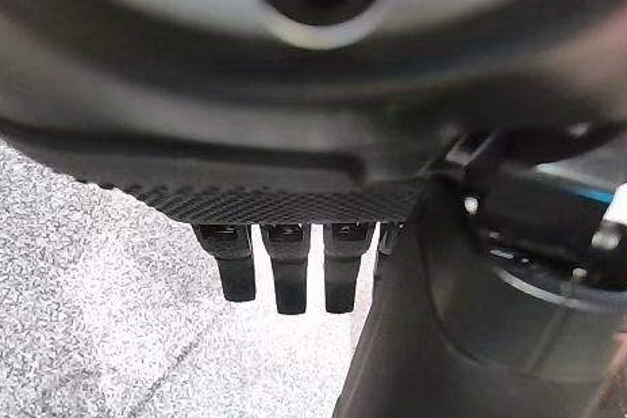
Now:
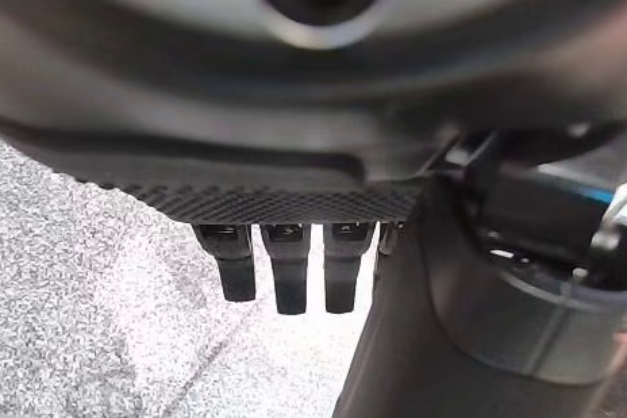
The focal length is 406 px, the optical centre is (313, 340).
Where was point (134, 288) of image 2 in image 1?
[99, 285]
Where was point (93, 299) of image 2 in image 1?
[56, 296]
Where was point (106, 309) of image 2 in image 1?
[69, 306]
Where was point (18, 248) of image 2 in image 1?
out of view
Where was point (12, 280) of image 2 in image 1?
out of view
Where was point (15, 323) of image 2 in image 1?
out of view
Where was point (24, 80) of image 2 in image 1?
on the gripper
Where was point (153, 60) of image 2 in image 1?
on the gripper
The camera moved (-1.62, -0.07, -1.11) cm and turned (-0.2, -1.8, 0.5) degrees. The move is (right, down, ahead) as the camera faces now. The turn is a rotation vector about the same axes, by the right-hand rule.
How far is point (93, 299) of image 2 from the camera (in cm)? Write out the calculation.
Same point in image 1: (56, 296)
Lens distortion: small
Without the rotation = (56, 296) rotated by (0.2, 1.8, -0.5) degrees = (73, 298)
Shift in x = 73 - 93 = -20 px
Pixels from centre = 73 - 313 = -240 px
Depth = (focal length * move right - pixels from centre * move ahead) / shift = (406 * (-1.62) - (-240) * (-1.11)) / (-20) = (-657.72 - 266.4) / (-20) = -924.12 / (-20) = 46.2 cm
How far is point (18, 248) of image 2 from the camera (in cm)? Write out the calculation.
Same point in image 1: out of view, so can't triangulate
Depth by eye ≈ 45.4 cm
